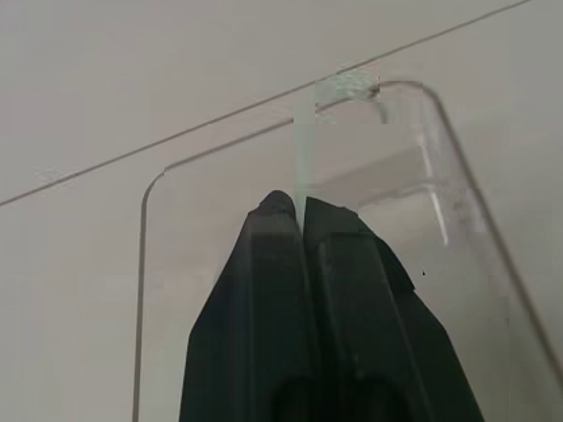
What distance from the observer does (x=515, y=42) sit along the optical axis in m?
0.233

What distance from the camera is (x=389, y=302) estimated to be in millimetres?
67

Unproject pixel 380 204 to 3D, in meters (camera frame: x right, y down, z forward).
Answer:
(0.039, -0.003, 0.217)

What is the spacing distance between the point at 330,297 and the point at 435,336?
0.55 inches

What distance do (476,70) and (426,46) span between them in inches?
1.20

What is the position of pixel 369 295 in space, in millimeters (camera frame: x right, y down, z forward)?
(11, 10, 67)

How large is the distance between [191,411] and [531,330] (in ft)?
0.464

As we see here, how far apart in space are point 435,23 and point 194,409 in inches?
9.61

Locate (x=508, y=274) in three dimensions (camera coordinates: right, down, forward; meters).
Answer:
(0.075, 0.021, 0.182)

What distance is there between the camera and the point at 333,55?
0.274m

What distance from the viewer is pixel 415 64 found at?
0.248m

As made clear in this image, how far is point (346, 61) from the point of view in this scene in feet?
0.878

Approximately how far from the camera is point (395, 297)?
0.070 meters

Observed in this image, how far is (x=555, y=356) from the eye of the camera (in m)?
0.164

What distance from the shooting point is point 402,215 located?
211mm

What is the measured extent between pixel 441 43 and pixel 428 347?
0.215 meters

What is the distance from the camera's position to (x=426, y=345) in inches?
2.59
